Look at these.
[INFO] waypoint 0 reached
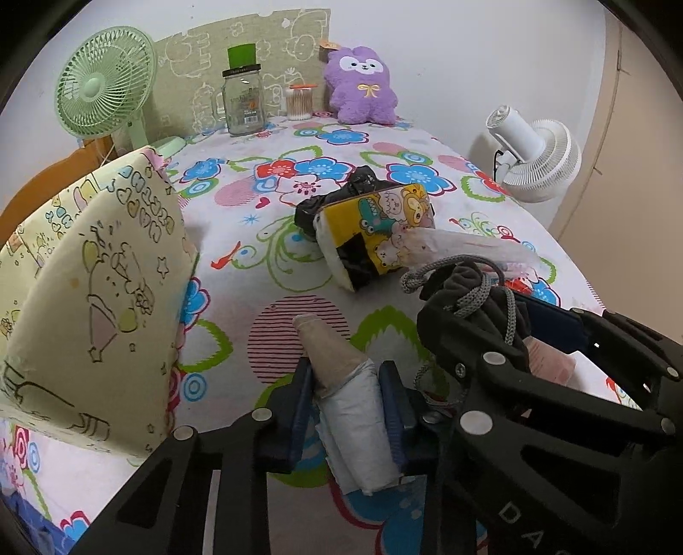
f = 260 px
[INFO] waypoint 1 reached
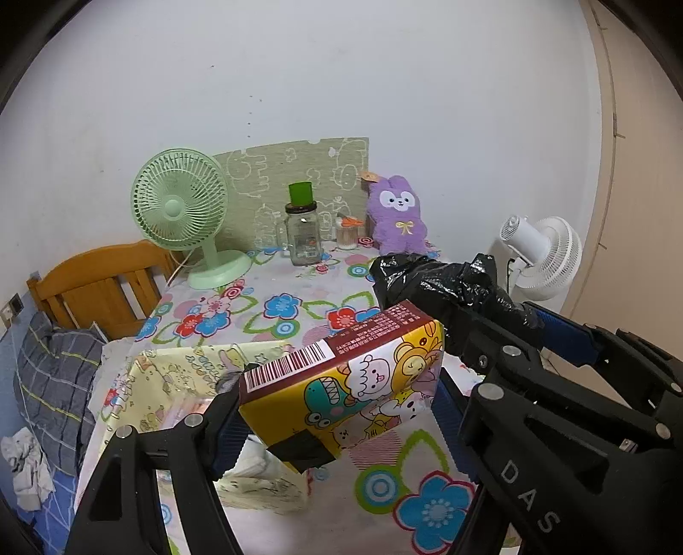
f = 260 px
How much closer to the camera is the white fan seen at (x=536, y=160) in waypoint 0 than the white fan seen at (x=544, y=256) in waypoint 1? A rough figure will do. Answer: 14 centimetres
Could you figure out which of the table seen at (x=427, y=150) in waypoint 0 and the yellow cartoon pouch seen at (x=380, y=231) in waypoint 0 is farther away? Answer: the table
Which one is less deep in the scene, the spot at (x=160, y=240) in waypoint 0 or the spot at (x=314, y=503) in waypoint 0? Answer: the spot at (x=314, y=503) in waypoint 0
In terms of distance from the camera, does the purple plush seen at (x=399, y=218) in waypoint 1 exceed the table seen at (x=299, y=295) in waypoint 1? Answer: yes
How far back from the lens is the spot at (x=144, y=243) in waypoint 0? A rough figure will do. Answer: approx. 10 centimetres
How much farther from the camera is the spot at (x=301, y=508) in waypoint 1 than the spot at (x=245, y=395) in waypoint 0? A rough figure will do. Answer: 6 centimetres
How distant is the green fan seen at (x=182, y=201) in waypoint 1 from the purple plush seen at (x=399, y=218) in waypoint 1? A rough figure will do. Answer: approx. 47 centimetres
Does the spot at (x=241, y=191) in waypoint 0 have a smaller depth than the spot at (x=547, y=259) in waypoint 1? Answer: yes
